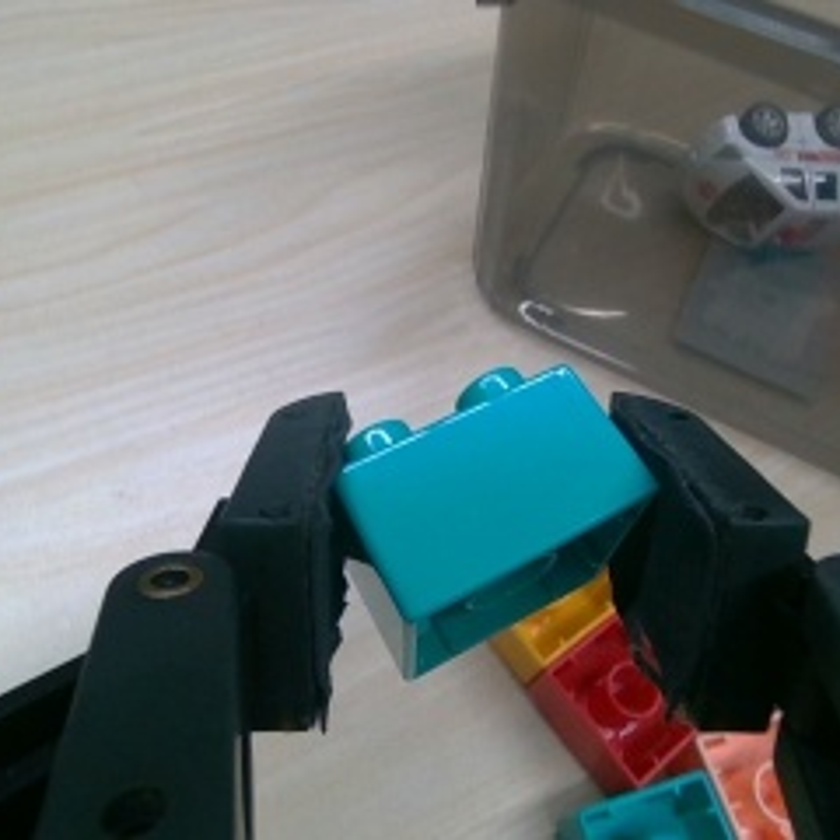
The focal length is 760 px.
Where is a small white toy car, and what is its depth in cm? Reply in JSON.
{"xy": [782, 166], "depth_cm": 25.7}
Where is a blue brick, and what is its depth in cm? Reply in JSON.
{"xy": [491, 498], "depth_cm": 9.0}
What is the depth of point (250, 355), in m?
0.245
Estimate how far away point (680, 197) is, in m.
0.299
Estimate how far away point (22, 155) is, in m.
0.283
